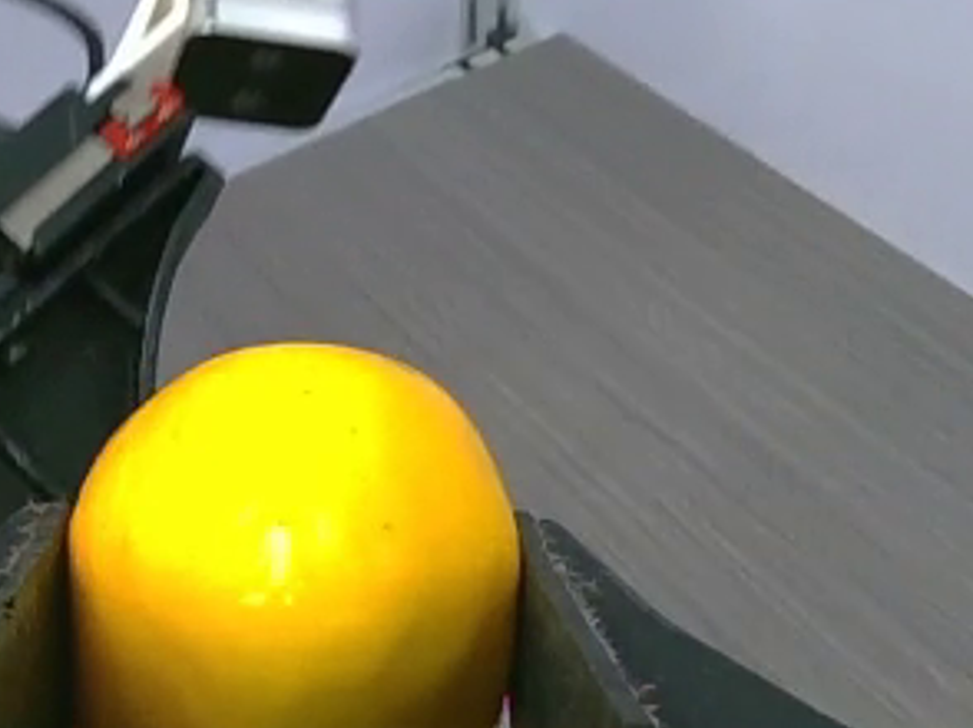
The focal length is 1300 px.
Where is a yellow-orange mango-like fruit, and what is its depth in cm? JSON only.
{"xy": [292, 534], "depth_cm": 12.1}
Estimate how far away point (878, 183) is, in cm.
67.4
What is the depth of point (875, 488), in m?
0.571
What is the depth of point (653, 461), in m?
0.592
